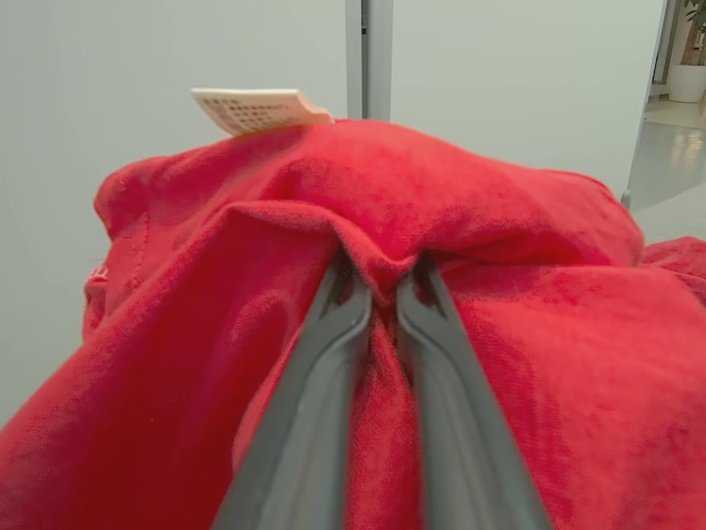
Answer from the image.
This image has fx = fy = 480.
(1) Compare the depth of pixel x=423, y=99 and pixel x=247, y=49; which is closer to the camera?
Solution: That's pixel x=247, y=49.
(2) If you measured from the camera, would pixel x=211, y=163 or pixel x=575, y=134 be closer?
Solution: Pixel x=211, y=163 is closer to the camera.
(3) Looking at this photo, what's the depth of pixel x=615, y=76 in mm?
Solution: The camera is 1127 mm from pixel x=615, y=76.
